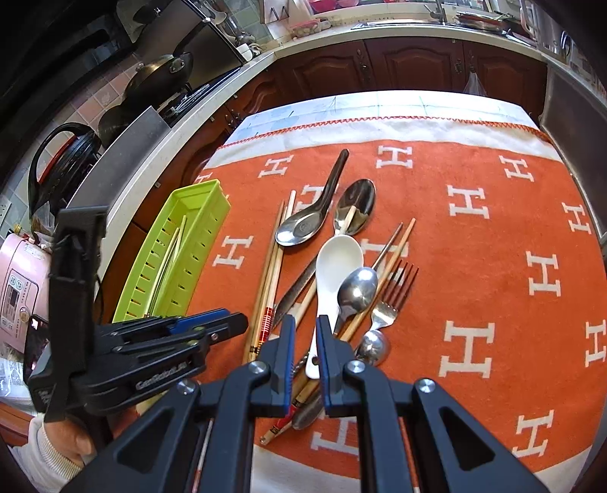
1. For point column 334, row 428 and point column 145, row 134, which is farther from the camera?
point column 145, row 134
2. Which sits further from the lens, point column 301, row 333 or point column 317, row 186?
point column 317, row 186
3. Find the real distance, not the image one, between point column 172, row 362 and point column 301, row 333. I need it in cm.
approximately 11.7 cm
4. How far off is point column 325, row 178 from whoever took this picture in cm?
approximately 28.0 cm
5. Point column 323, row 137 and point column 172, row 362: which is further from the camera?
point column 323, row 137
